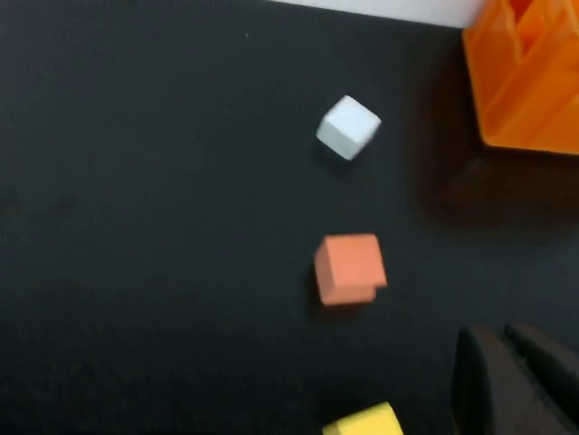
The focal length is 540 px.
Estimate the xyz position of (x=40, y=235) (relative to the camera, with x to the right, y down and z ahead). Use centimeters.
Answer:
(-17.4, 0.7, 38.9)

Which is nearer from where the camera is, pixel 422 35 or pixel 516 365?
pixel 516 365

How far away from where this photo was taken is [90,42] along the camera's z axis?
48.2cm

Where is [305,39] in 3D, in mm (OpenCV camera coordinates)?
(18, -178, 524)

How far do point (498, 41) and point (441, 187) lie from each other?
5.43 inches

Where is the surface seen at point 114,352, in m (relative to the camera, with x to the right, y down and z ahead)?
(-0.112, 0.083, 0.358)

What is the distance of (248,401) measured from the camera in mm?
358

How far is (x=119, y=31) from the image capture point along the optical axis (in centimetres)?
49.3

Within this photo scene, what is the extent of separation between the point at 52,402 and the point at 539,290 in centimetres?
36.2

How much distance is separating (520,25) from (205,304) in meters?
0.337

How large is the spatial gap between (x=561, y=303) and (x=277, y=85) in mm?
297

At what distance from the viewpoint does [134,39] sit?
0.491 meters

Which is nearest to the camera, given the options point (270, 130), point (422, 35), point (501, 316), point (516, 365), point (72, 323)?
point (516, 365)

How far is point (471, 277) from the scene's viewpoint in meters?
0.430

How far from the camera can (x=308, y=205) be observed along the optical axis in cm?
43.7

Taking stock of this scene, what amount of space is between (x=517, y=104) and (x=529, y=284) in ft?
0.476

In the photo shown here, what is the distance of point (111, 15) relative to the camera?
500mm

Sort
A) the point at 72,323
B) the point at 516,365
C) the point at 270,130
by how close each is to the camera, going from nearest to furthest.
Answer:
the point at 516,365 < the point at 72,323 < the point at 270,130

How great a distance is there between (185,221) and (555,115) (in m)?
0.308

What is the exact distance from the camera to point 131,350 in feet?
1.184

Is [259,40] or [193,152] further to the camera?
[259,40]

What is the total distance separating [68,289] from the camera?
0.374 m
